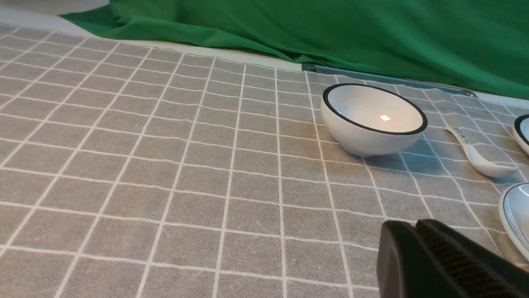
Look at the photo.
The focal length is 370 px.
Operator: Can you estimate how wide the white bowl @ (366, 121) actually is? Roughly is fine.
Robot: 10 centimeters
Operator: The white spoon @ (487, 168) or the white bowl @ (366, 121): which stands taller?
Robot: the white bowl
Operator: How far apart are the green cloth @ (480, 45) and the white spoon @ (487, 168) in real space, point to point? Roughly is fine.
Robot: 30 centimeters
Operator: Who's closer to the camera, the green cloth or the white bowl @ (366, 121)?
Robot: the white bowl
